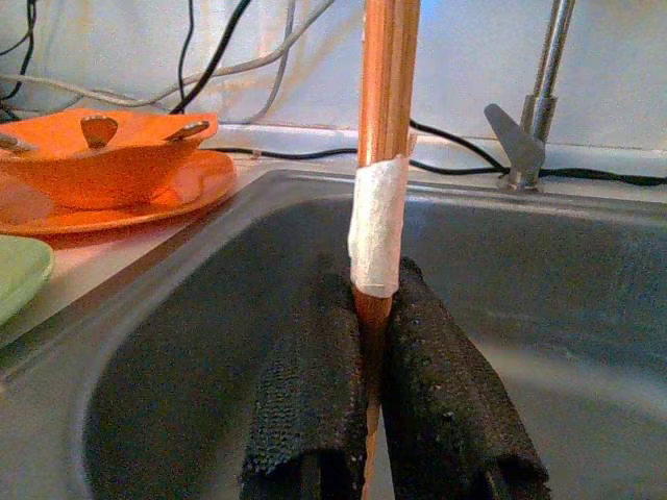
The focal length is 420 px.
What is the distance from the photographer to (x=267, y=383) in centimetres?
6.2

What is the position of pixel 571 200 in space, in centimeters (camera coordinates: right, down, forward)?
(22.1, -4.1, 38.1)

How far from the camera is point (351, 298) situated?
7.7 cm

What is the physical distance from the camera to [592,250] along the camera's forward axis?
36.9cm

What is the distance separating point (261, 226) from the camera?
0.34 meters

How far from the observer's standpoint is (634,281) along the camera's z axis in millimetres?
366

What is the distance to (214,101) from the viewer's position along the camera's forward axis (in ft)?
1.63

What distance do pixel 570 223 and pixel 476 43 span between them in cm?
20.0

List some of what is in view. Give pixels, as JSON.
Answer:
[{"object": "white paper band", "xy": [375, 223]}]

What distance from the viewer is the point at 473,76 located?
428 millimetres

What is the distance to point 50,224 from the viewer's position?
0.29 m

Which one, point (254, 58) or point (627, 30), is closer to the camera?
point (627, 30)

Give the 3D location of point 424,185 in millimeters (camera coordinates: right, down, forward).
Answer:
(92, -58, 413)

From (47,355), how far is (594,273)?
0.41 metres

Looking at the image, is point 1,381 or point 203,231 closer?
point 1,381

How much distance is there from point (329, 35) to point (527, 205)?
26.6cm

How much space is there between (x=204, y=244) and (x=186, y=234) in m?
0.02

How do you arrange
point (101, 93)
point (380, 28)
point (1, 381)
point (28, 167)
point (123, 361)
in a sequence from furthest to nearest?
point (101, 93), point (28, 167), point (123, 361), point (1, 381), point (380, 28)
